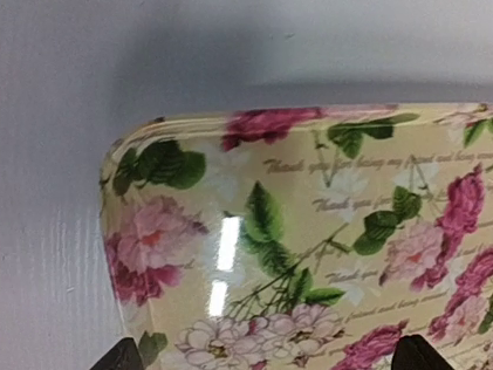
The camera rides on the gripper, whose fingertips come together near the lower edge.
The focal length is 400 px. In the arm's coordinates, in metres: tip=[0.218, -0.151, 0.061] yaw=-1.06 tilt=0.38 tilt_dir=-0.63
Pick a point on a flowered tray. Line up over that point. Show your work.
Flowered tray: pixel (283, 240)
Spot straight below the gripper: (220, 251)
Gap right in the picture ~ 0.025 m
Gap up in the picture ~ 0.001 m
Picture right, in the arm's axes = (cos(yaw), sin(yaw)) = (cos(-1.06), sin(-1.06)) = (0.489, -0.872)
Picture up, in the arm's axes = (-sin(yaw), cos(yaw)) = (0.872, 0.489)
Move = gap right * picture right + gap up * picture up = 0.025 * (0.489, -0.872) + 0.001 * (0.872, 0.489) = (0.013, -0.021) m
Target = tip + move = (0.218, -0.151) + (0.013, -0.021) = (0.231, -0.172) m
Distance to move = sqrt(0.013**2 + (-0.021)**2) = 0.025 m
Lined up before the move (within 0.02 m)? 0.025 >= 0.02, so no
